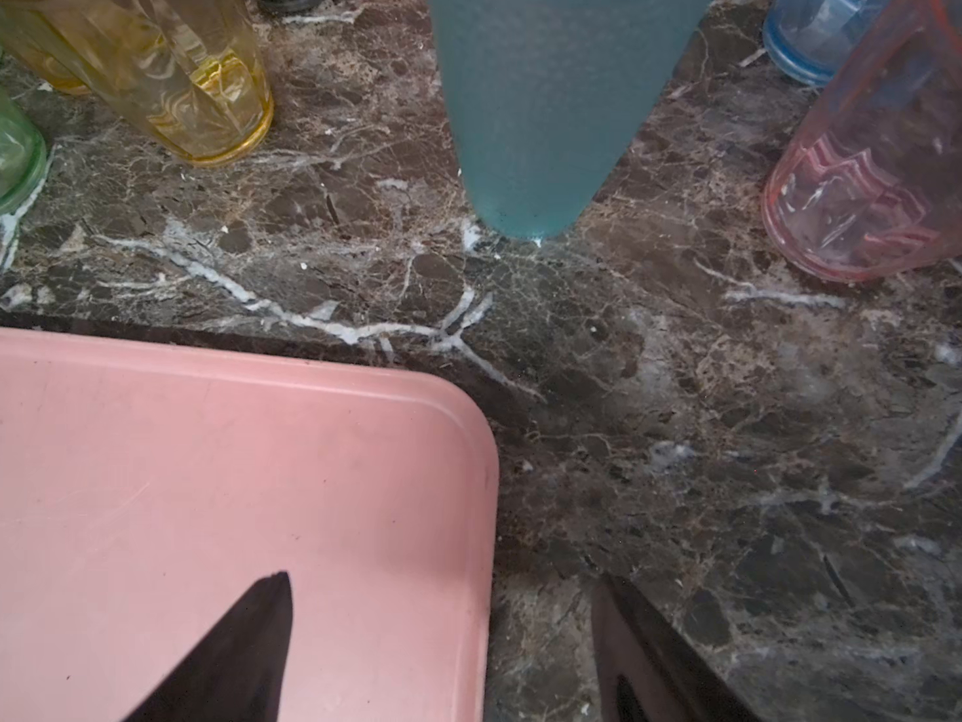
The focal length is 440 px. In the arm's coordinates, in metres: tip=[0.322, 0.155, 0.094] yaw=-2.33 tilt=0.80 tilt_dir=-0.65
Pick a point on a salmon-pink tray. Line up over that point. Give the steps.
Salmon-pink tray: pixel (61, 492)
Where the gripper would land: (455, 561)
Error right in the picture ≈ -0.168 m
Error up in the picture ≈ 0.024 m
Picture right, in the arm's axes = (cos(yaw), sin(yaw)) = (cos(-2.33), sin(-2.33)) = (-0.688, -0.725)
Picture up, in the arm's axes = (-sin(yaw), cos(yaw)) = (0.725, -0.688)
Move = error right × picture right + error up × picture up = -0.168 × (-0.688, -0.725) + 0.024 × (0.725, -0.688) = (0.133, 0.105) m
Target = tip + move = (0.322, 0.155) + (0.133, 0.105) = (0.455, 0.260) m
Length of the move = √(0.133² + 0.105²) = 0.169 m
Lined up before the move (within 0.02 m)? 0.169 ≥ 0.02, so no
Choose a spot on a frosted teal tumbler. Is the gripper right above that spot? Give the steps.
Frosted teal tumbler: pixel (563, 21)
Where the gripper would land: (455, 561)
Error right in the picture ≈ 0.033 m
Error up in the picture ≈ 0.111 m
Picture right, in the arm's axes = (cos(yaw), sin(yaw)) = (cos(-2.33), sin(-2.33)) = (-0.688, -0.725)
Picture up, in the arm's axes = (-sin(yaw), cos(yaw)) = (0.725, -0.688)
Move = error right × picture right + error up × picture up = 0.033 × (-0.688, -0.725) + 0.111 × (0.725, -0.688) = (0.058, -0.100) m
Target = tip + move = (0.322, 0.155) + (0.058, -0.100) = (0.380, 0.055) m
Length of the move = √(0.058² + (-0.100)²) = 0.116 m
Lined up (within 0.02 m)? 0.116 ≥ 0.02, so no
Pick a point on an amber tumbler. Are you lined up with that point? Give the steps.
Amber tumbler: pixel (135, 11)
Where the gripper would land: (455, 561)
Error right in the picture ≈ -0.101 m
Error up in the picture ≈ 0.167 m
Picture right, in the arm's axes = (cos(yaw), sin(yaw)) = (cos(-2.33), sin(-2.33)) = (-0.688, -0.725)
Picture up, in the arm's axes = (-sin(yaw), cos(yaw)) = (0.725, -0.688)
Move = error right × picture right + error up × picture up = -0.101 × (-0.688, -0.725) + 0.167 × (0.725, -0.688) = (0.191, -0.042) m
Target = tip + move = (0.322, 0.155) + (0.191, -0.042) = (0.513, 0.113) m
Length of the move = √(0.191² + (-0.042)²) = 0.196 m
Lined up (within 0.02 m)? 0.196 ≥ 0.02, so no
